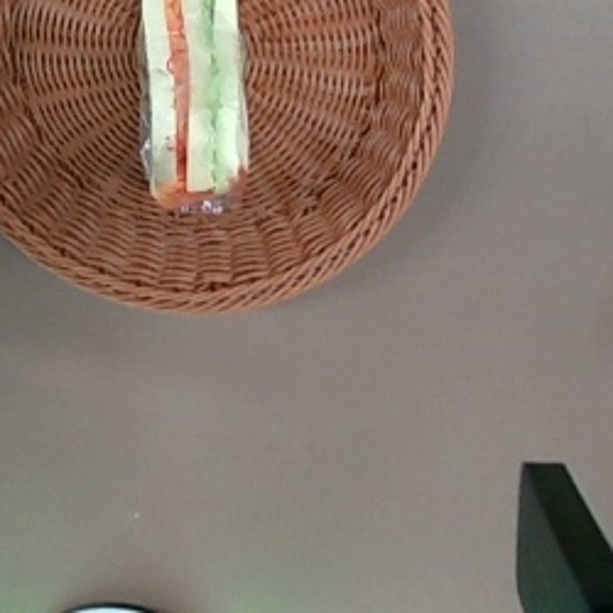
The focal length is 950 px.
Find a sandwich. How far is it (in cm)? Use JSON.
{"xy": [199, 158], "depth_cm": 46.7}
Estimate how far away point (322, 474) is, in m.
0.65
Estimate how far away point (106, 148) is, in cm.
57.6
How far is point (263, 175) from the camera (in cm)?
58.0
